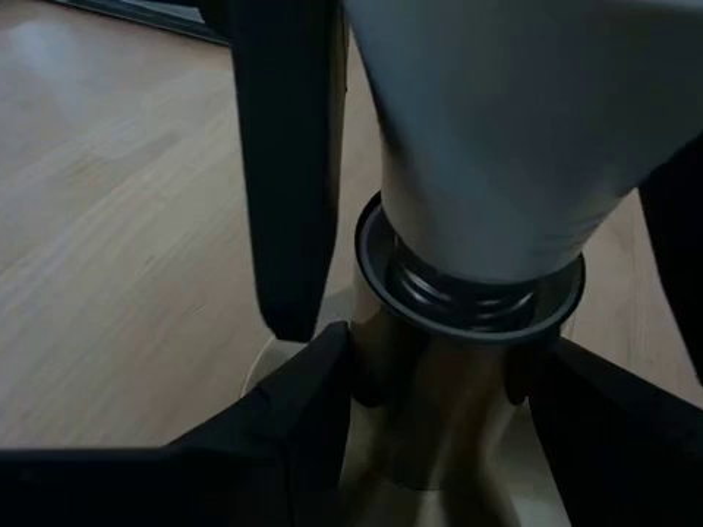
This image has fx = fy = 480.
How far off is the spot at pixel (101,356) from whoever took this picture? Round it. 6 inches.
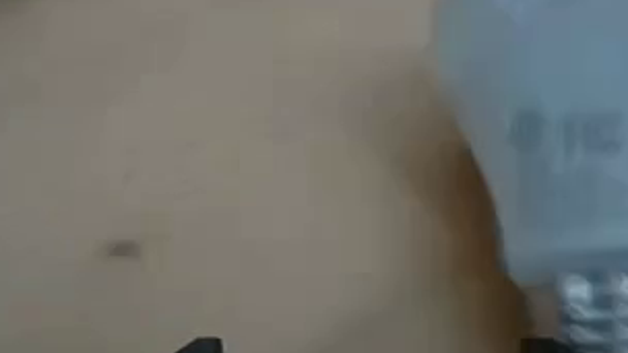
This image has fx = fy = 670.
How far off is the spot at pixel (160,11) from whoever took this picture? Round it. 7 inches.
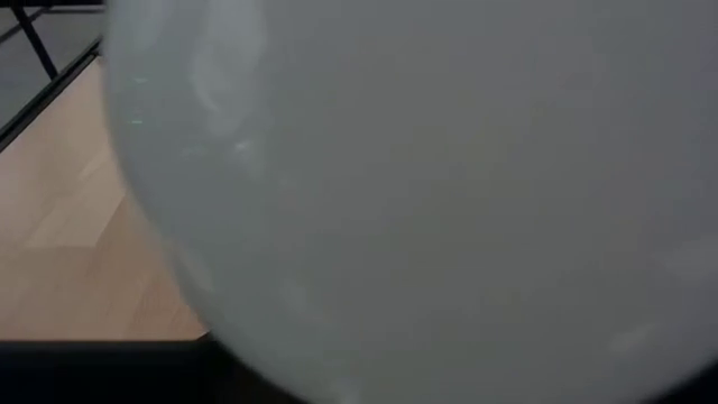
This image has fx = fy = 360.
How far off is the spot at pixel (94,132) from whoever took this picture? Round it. 11 inches.
